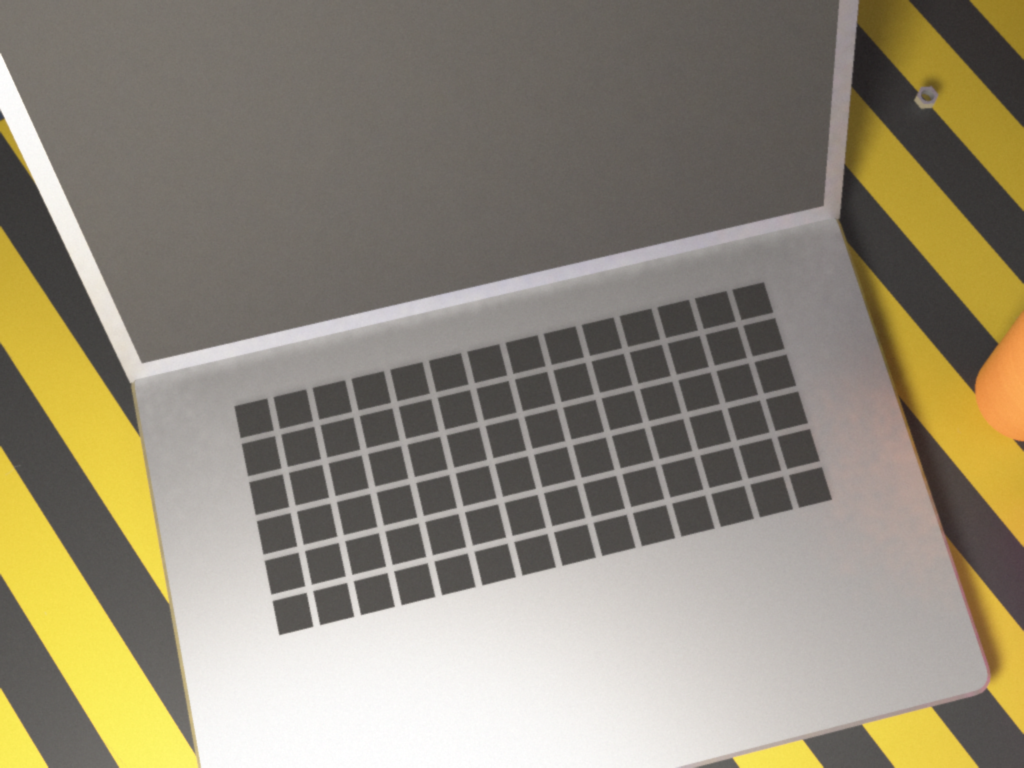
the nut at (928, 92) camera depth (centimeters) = 70
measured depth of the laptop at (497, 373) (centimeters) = 65
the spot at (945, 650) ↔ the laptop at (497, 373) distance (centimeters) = 24
